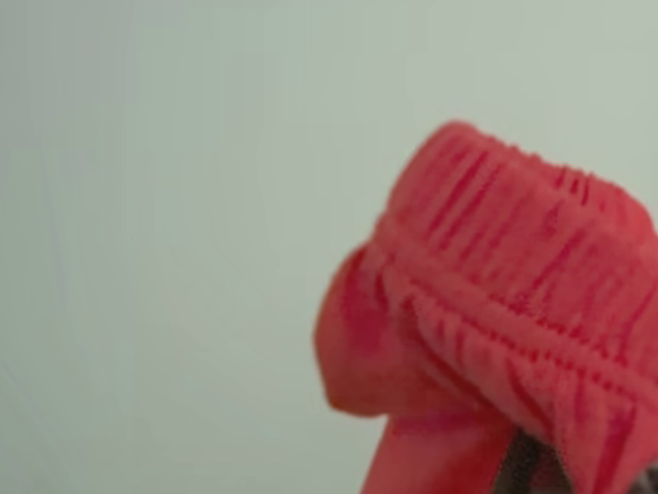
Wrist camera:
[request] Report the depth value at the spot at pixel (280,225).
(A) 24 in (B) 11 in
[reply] (A) 24 in
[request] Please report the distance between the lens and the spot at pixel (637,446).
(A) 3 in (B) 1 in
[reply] (A) 3 in
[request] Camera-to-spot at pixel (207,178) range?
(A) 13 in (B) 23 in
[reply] (B) 23 in
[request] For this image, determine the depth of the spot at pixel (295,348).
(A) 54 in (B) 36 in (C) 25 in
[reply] (C) 25 in
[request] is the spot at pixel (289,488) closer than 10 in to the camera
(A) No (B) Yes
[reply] (A) No
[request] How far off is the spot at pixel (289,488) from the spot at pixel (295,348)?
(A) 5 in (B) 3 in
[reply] (A) 5 in
